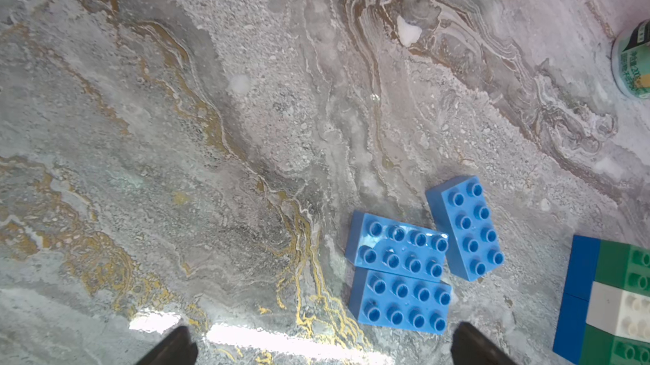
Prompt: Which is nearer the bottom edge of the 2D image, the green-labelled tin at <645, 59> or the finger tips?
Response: the finger tips

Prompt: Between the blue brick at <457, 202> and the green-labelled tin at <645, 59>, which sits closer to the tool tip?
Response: the blue brick

